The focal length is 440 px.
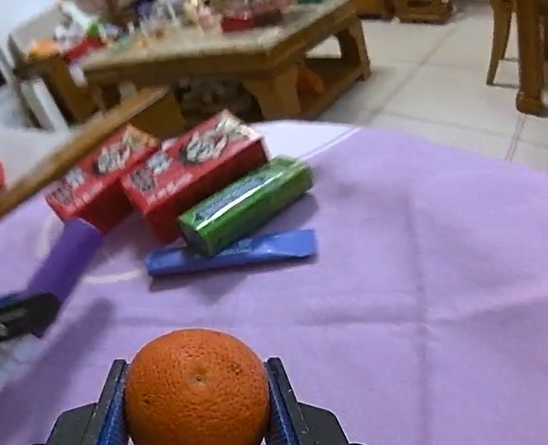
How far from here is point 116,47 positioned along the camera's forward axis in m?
2.252

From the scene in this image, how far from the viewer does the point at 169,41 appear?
1935mm

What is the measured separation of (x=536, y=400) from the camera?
140 millimetres

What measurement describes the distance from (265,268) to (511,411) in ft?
0.482

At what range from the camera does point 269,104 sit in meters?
1.707

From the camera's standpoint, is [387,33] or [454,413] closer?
[454,413]

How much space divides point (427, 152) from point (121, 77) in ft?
7.016

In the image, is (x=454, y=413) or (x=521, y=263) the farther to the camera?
(x=521, y=263)

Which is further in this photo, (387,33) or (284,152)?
(387,33)

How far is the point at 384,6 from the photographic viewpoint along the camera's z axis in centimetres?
283.6

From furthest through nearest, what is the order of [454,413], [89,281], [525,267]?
[89,281] > [525,267] > [454,413]

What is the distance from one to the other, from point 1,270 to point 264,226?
0.218 m

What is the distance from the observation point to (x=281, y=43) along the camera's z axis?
159.9 centimetres

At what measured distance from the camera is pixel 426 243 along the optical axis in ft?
0.722

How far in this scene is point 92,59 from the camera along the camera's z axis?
227.4 cm

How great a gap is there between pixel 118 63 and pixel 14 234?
1948 mm

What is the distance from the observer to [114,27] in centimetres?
302.6

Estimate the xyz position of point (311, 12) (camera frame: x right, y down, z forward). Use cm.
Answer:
(19.3, -90.4, 176.0)

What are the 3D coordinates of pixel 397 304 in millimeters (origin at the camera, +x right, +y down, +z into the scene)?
(58, 37, 198)

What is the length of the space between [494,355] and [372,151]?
164 mm

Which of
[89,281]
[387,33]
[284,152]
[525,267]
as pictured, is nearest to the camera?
[525,267]

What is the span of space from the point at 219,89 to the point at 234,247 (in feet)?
6.436

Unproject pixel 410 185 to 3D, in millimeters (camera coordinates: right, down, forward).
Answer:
(82, -23, 256)
